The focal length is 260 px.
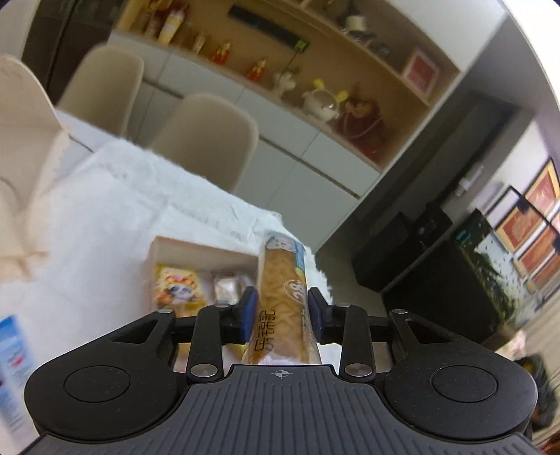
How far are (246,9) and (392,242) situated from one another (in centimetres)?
202.9

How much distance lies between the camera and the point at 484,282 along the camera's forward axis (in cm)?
145.7

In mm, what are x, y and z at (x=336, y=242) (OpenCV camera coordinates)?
(566, 109, 2613)

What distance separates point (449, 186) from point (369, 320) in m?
3.066

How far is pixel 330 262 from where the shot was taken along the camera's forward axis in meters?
2.276

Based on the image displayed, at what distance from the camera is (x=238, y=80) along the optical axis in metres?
1.064

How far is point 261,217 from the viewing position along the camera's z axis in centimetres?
66.6

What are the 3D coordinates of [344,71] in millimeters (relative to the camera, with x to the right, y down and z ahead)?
(357, -892, 1235)

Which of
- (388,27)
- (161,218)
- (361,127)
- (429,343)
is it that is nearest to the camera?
(429,343)

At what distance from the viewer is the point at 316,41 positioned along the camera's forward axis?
44.82 inches

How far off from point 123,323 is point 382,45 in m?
1.565

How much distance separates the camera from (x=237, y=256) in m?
0.434

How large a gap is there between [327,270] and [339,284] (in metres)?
0.155

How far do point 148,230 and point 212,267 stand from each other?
0.136 meters

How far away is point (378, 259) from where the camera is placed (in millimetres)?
2185

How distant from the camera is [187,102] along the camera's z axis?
2.908 ft

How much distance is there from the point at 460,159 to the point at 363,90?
1.937m

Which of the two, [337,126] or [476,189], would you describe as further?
[476,189]

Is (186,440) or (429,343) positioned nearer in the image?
(186,440)

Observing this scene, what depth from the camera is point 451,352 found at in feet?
0.196

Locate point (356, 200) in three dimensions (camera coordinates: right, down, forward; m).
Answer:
(0.427, -0.175, 1.419)

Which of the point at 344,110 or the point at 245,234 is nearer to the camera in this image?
the point at 245,234

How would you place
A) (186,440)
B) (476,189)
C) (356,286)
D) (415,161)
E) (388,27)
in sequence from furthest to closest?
(415,161) → (356,286) → (476,189) → (388,27) → (186,440)
